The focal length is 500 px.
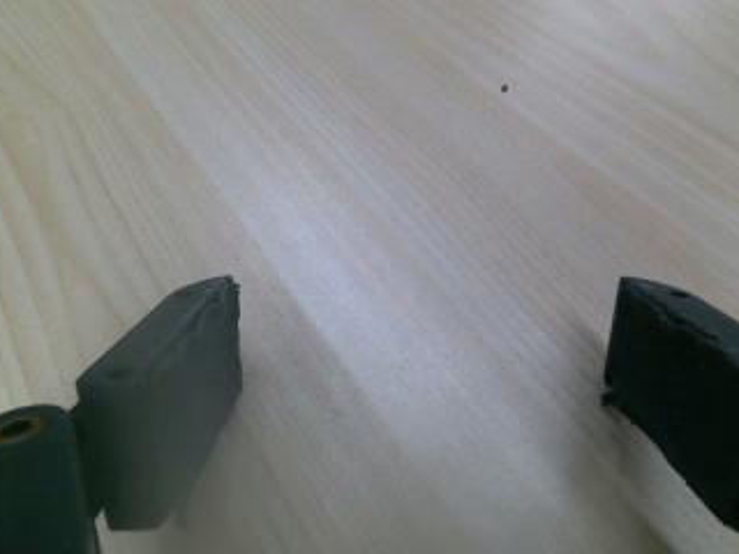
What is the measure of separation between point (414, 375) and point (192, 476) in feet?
0.155

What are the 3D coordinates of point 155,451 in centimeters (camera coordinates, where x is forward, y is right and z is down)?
(6.3, -2.7, 2.2)

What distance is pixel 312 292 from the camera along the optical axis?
0.114 metres

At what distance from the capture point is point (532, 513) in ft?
0.297

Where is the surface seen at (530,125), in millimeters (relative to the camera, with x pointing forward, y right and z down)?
(138, 45, -42)

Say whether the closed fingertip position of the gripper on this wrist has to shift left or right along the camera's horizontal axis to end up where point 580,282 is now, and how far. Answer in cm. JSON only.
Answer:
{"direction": "right", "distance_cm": 3.7}

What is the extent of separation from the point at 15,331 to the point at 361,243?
7.9 cm

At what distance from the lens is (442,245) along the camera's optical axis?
11.9 centimetres

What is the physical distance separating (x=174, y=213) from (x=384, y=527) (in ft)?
0.285

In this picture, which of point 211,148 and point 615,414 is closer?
point 615,414

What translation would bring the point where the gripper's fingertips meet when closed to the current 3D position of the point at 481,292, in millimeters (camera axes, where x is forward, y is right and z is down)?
(1, 14, -3)

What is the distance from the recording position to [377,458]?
96mm

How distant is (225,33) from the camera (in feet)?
0.524

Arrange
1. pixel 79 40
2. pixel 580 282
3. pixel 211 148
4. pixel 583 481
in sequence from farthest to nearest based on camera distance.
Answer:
pixel 79 40
pixel 211 148
pixel 580 282
pixel 583 481

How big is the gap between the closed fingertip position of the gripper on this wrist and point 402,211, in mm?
26

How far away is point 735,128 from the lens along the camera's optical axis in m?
0.137

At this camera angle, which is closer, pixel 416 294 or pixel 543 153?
pixel 416 294

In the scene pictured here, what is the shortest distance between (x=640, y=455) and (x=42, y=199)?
14.9 cm

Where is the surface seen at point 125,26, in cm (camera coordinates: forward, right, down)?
(16.2, -7.8, -8.1)

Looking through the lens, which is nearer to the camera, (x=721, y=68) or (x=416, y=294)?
(x=416, y=294)

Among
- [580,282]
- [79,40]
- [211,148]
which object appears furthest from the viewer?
[79,40]

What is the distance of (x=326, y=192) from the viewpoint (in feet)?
0.419

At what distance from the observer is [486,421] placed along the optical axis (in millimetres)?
99

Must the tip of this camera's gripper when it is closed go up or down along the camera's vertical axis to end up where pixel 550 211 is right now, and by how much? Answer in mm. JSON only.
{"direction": "up", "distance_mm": 23}

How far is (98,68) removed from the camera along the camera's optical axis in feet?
0.500

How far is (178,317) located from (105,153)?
0.084m
